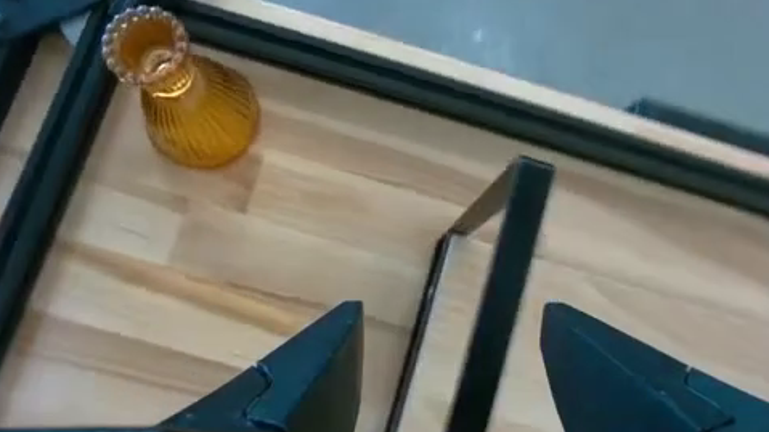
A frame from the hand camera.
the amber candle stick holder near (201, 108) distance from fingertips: 23.2 cm
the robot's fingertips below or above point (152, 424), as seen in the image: above
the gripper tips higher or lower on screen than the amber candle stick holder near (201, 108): lower
